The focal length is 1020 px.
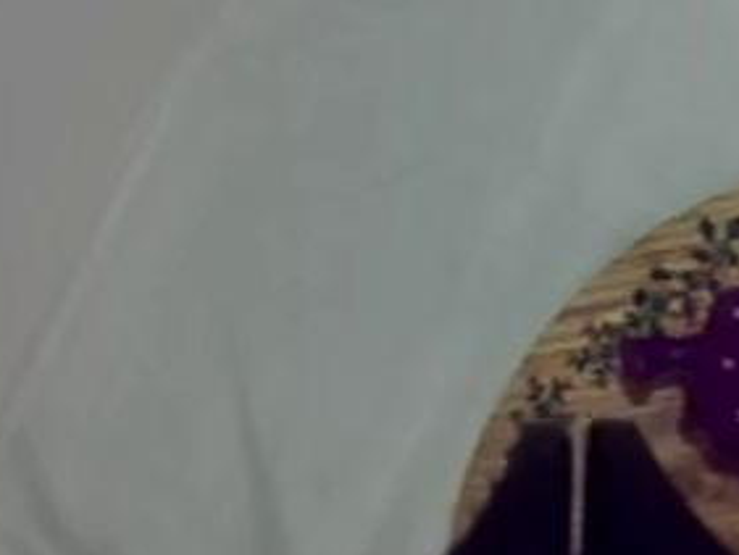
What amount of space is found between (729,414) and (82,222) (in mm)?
334

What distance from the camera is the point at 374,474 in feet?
1.33

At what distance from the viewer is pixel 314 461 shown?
41.7cm

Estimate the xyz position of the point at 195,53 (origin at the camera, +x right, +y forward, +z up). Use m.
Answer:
(-0.090, 0.503, 0.112)

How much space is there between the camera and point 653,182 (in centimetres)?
37.9

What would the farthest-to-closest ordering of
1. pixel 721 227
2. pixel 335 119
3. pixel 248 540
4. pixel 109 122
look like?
pixel 109 122, pixel 335 119, pixel 248 540, pixel 721 227

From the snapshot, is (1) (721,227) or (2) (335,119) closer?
(1) (721,227)

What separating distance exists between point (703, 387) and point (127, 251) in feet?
0.96

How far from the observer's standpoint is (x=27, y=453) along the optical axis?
49.1 centimetres

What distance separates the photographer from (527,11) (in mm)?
424

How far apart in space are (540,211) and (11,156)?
24.6 cm

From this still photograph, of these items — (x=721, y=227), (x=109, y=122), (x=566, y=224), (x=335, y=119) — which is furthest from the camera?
(x=109, y=122)

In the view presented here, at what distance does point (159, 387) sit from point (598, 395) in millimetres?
207

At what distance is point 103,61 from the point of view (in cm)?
47.1

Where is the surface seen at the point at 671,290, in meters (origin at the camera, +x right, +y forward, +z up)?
(0.108, 0.354, -0.005)

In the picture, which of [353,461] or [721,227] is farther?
[353,461]

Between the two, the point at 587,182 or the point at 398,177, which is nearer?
the point at 587,182

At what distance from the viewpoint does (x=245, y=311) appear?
1.479ft

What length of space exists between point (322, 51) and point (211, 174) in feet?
0.26

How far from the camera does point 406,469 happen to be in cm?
39.9

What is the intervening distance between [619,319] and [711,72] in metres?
0.11

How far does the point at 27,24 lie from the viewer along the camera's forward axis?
0.43m

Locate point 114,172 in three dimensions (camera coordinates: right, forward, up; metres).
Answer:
(-0.130, 0.504, 0.052)
